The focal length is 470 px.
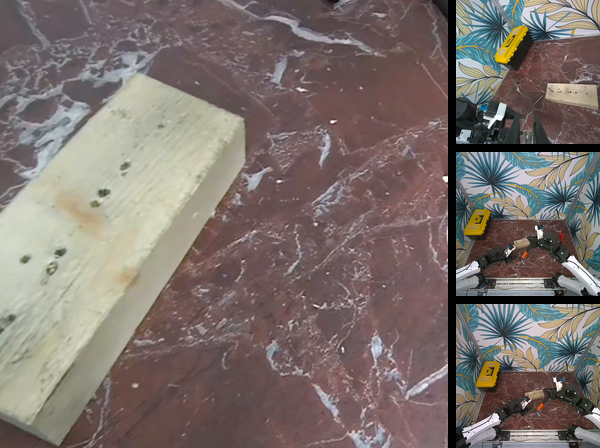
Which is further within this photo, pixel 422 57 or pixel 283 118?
pixel 422 57

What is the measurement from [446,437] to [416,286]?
0.302 feet

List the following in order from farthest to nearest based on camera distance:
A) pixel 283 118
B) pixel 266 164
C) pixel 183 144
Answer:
pixel 283 118, pixel 266 164, pixel 183 144

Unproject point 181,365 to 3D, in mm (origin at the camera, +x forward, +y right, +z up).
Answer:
(274, -21, -75)

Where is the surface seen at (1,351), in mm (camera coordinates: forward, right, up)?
(242, -96, -55)

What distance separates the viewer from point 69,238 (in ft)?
0.90

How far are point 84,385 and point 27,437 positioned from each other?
37mm

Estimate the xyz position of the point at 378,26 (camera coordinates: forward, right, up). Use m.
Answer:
(0.448, 0.151, 0.179)

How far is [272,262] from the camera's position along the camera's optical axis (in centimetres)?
30.8

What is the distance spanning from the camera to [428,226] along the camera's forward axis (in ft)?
1.05

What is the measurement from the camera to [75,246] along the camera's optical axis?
27.2cm

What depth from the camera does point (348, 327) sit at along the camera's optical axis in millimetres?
279

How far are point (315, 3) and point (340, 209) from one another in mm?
232

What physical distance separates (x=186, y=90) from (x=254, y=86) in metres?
0.05

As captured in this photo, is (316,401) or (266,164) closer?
(316,401)

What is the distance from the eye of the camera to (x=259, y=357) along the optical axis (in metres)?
0.27

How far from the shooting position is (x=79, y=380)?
0.818 ft

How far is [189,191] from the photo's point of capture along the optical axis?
0.29 meters

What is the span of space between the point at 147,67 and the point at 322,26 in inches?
6.44

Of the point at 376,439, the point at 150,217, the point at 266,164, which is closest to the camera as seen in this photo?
the point at 376,439

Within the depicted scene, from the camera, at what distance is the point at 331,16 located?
0.45 meters

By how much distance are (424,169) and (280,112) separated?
12.2 centimetres

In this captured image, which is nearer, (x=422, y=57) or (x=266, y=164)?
(x=266, y=164)
